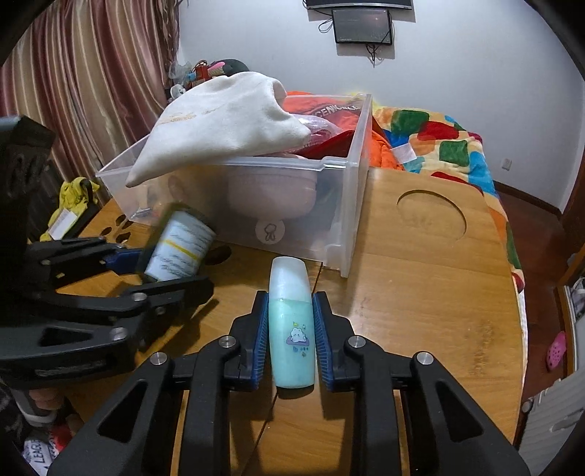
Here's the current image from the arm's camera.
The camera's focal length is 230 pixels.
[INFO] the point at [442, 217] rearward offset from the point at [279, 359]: 3 in.
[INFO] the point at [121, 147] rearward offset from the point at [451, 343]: 49 in.
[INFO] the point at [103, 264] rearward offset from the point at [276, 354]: 1 in.
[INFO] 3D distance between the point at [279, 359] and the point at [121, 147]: 79 in.
